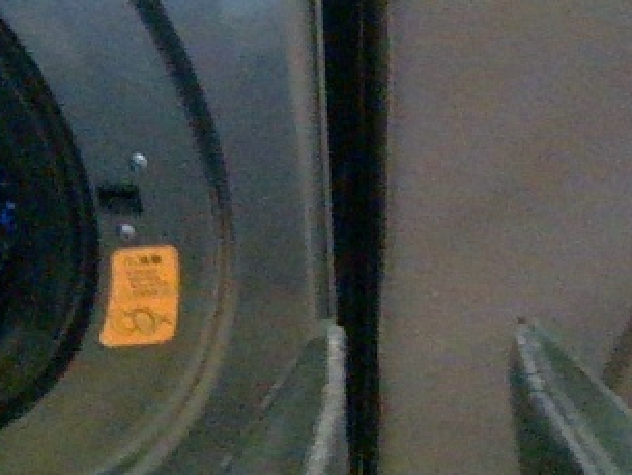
Input: The surface at (x=193, y=187) or the surface at (x=67, y=426), farther from camera?
(1) the surface at (x=67, y=426)
(2) the surface at (x=193, y=187)
Output: 1
Input: The surface at (x=272, y=94) or the surface at (x=367, y=283), farther from camera?
(1) the surface at (x=272, y=94)
(2) the surface at (x=367, y=283)
Output: 2
Input: The surface at (x=525, y=390) or the surface at (x=56, y=359), farther from camera?
(1) the surface at (x=525, y=390)
(2) the surface at (x=56, y=359)
Output: 2
Input: depth from camera for the surface at (x=550, y=42)
(1) 150 mm
(2) 326 mm
Output: 2
